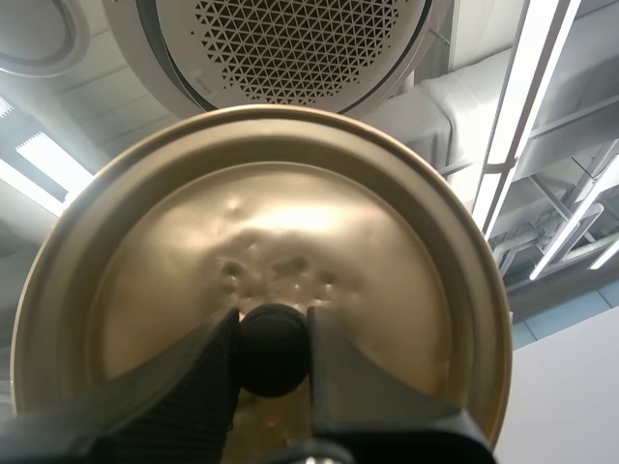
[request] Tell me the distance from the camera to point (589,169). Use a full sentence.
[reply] From the look of it, point (589,169) is 2.90 metres from the camera.
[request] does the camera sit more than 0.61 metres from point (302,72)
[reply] Yes.
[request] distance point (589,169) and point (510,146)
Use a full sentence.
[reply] The 3D distance between point (589,169) and point (510,146) comes to 1.67 metres.
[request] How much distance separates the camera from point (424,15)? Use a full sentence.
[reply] From where the picture was taken, point (424,15) is about 1.05 metres away.
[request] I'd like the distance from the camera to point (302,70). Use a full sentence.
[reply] From the look of it, point (302,70) is 1.03 metres from the camera.
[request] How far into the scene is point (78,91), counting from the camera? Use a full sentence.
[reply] The range from the camera to point (78,91) is 1.52 metres.
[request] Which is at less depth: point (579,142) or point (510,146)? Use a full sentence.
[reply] Between point (579,142) and point (510,146), the one more in the foreground is point (510,146).
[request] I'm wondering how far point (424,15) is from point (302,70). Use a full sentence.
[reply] The distance separating point (302,70) and point (424,15) is roughly 0.38 metres.
